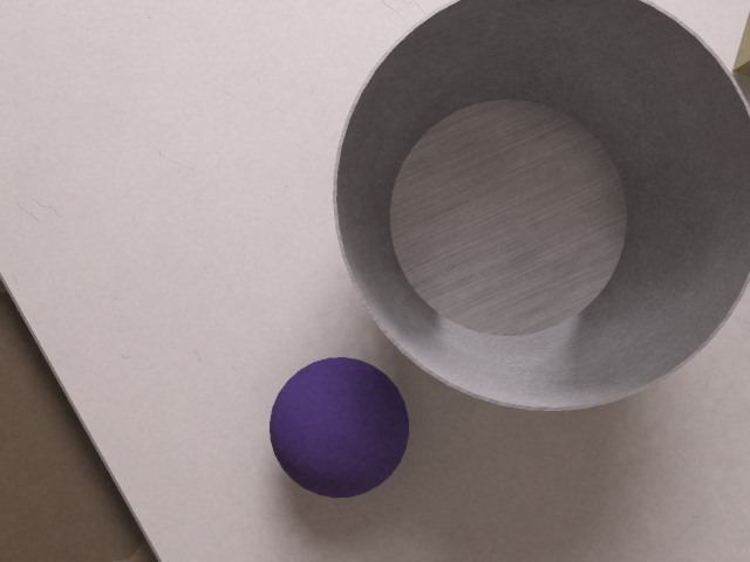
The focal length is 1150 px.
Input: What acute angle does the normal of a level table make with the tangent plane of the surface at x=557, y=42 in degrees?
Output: Approx. 9°.
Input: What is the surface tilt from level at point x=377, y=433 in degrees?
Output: Approx. 35°.
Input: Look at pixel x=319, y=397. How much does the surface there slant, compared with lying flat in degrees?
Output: Approx. 35°.
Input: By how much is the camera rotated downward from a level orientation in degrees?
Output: Approx. 89°.
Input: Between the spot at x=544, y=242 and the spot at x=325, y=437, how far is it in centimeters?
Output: Approx. 15.2 centimetres.
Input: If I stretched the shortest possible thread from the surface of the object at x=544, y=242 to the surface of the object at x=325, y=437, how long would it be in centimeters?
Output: Approx. 3.0 centimetres.
